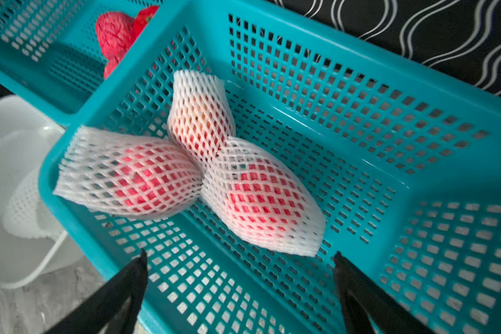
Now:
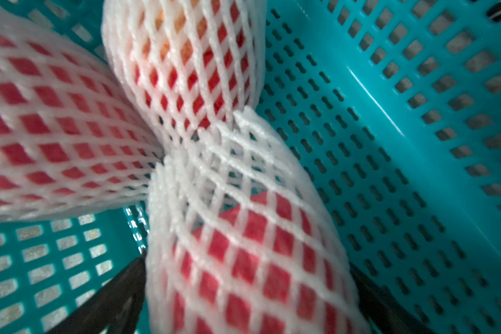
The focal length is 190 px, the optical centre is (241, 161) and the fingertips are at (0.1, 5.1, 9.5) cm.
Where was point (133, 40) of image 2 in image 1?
[183, 128]
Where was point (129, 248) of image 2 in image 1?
[195, 233]
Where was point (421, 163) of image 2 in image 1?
[315, 133]
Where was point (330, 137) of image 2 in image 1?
[273, 136]
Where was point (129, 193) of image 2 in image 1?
[193, 195]
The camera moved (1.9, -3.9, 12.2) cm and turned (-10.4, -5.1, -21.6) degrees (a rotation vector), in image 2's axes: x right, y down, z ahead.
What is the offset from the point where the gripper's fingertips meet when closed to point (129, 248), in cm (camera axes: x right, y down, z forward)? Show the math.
In image 1: (195, 233)
Lens distortion: small
Corrected for the turn = (195, 233) rotated by (10.4, 5.1, 21.6) degrees = (198, 178)
Disparity in y = 178 - 248 = -70 px
Pixels from centre = 178 - 161 = 17 px
Depth = (focal length × move down - pixels from centre × move ahead) / disparity = (190 × (-3.9) - 17 × 12.2) / (-70) = (-741 - 207.4) / (-70) = -948.4 / (-70) = 13.5 cm
Right of the camera ≈ -8.0 cm
Down from the camera ≈ 5.8 cm
From the fingertips = (right, down, depth) - fingertips = (-8.0, 5.8, 13.5) - (0.1, 5.1, 9.5) = (-8.1, 0.7, 4.0) cm
Would the fingertips close on that exact spot? no
